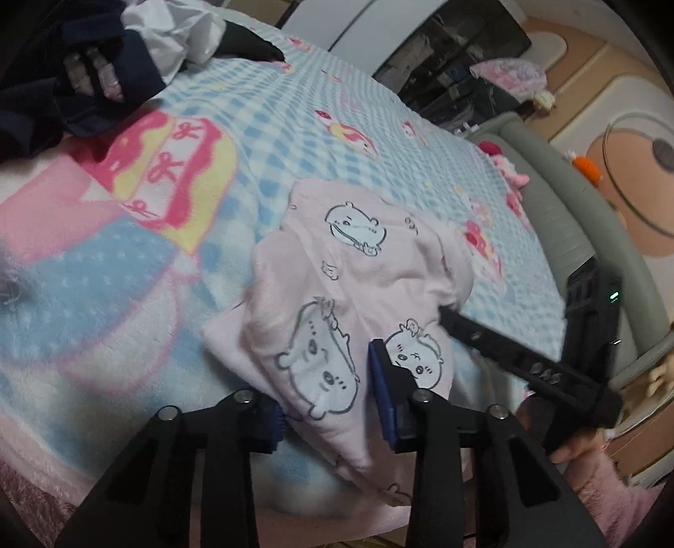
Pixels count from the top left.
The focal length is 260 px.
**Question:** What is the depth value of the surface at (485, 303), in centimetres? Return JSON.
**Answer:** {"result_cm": 29.2}

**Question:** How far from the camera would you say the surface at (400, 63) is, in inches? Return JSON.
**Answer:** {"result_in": 57.0}

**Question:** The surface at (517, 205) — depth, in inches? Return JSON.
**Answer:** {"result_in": 30.9}

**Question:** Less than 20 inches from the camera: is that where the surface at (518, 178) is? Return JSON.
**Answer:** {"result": false}

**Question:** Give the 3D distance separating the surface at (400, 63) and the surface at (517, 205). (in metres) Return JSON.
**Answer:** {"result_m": 1.549}

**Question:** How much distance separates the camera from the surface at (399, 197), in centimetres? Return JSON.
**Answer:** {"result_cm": 30.0}

